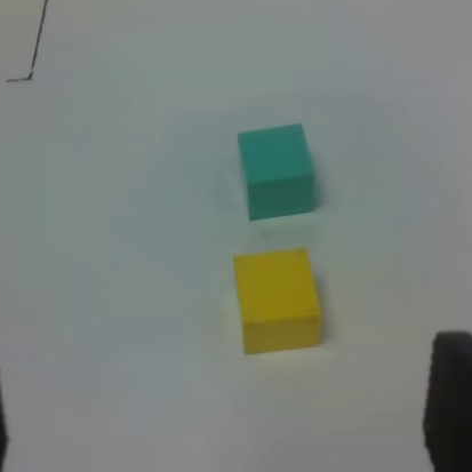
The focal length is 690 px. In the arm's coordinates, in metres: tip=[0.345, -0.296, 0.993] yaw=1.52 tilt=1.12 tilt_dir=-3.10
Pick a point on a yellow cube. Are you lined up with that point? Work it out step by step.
Yellow cube: at (277, 298)
Spot straight below the gripper: below the image
Offset right in the image ≈ 0.016 m
Offset up in the image ≈ 0.129 m
Image right, in the arm's axes = (cos(yaw), sin(yaw)) = (cos(1.52), sin(1.52)) = (0.051, 0.999)
Image up, in the arm's axes = (-sin(yaw), cos(yaw)) = (-0.999, 0.051)
Move = offset right × image right + offset up × image up = 0.016 × (0.051, 0.999) + 0.129 × (-0.999, 0.051) = (-0.128, 0.023) m
New position = tip + move = (0.345, -0.296) + (-0.128, 0.023) = (0.217, -0.273) m
Distance to move = √((-0.128)² + 0.023²) = 0.130 m
Lined up (within 0.02 m)? 0.130 ≥ 0.02, so no
